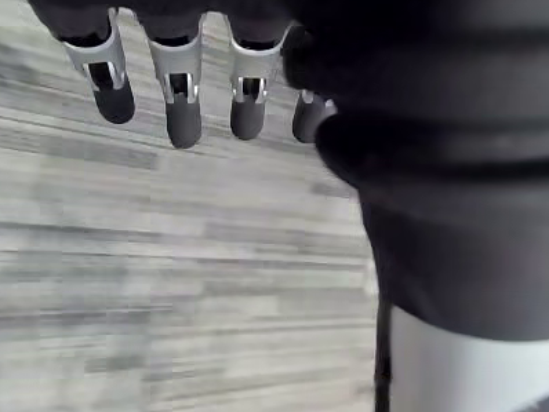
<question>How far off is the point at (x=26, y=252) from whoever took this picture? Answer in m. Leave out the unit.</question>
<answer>0.516</answer>
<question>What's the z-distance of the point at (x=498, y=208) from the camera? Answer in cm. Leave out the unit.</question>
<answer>5.5</answer>
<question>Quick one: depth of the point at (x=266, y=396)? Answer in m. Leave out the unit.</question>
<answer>0.772</answer>
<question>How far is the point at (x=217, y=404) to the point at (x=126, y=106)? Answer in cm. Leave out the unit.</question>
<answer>65.6</answer>
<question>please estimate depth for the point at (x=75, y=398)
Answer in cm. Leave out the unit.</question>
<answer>56.0</answer>
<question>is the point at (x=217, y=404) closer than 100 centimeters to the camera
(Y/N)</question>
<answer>Y</answer>
